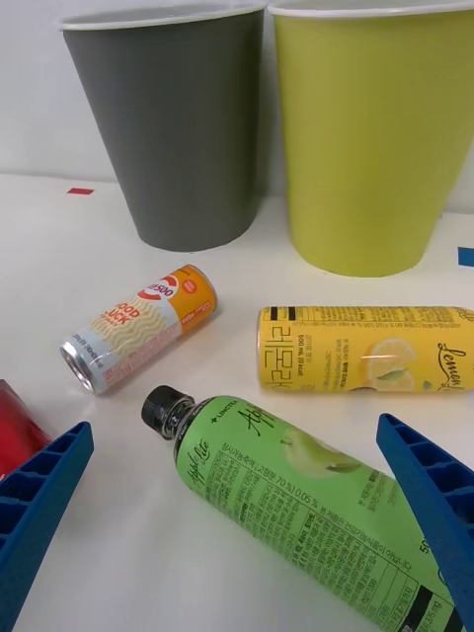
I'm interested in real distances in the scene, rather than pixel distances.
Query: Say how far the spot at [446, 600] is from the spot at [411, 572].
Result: around 1.5 cm
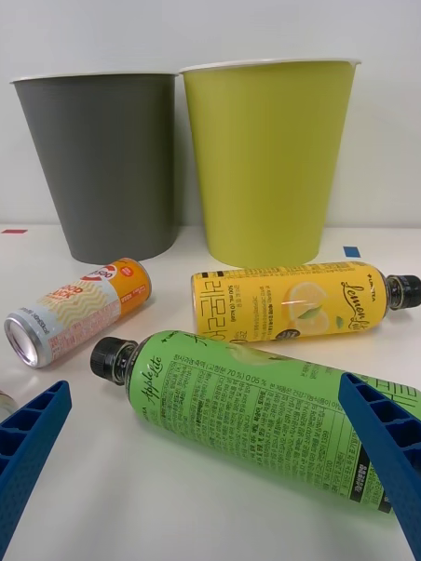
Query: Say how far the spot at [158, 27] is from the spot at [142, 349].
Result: around 47.3 cm
